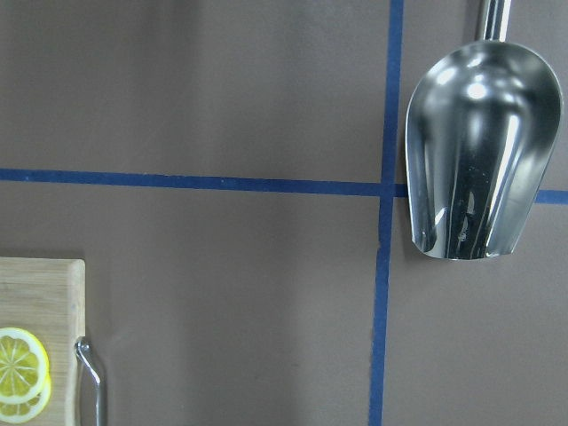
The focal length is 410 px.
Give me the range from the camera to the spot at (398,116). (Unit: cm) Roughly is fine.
Approximately 31 centimetres
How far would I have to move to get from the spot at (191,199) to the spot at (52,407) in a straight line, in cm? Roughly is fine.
Approximately 19 centimetres
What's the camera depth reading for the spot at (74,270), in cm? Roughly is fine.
Approximately 32 centimetres
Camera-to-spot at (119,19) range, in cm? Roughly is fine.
Approximately 32 centimetres
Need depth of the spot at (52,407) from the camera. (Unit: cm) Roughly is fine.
Approximately 32 centimetres
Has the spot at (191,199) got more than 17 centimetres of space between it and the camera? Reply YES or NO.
YES
